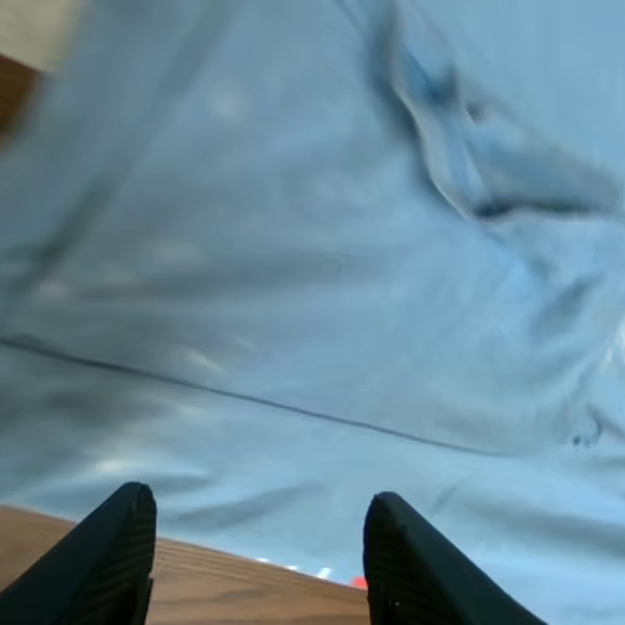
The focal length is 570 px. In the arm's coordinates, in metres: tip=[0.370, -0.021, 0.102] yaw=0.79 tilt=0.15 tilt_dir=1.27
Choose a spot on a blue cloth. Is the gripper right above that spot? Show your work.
Blue cloth: at (328, 268)
Going straight down, the gripper lands at: (218, 287)
Offset right in the image ~ 0.040 m
Offset up in the image ~ 0.006 m
Image right, in the arm's axes = (cos(yaw), sin(yaw)) = (cos(0.79), sin(0.79)) = (0.704, 0.710)
Image up, in the arm's axes = (-sin(yaw), cos(yaw)) = (-0.710, 0.704)
Move = offset right * image right + offset up * image up = 0.040 * (0.704, 0.710) + 0.006 * (-0.710, 0.704) = (0.024, 0.033) m
Target = tip + move = (0.370, -0.021) + (0.024, 0.033) = (0.394, 0.012) m
Distance to move = sqrt(0.024**2 + 0.033**2) = 0.041 m
Lined up (within 0.02 m)? 0.041 >= 0.02, so no
